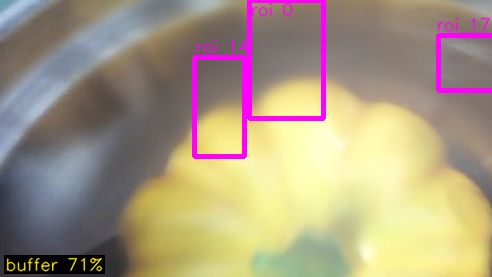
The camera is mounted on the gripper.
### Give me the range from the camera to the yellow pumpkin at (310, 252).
9.0 centimetres

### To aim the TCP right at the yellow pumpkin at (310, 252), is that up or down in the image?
up

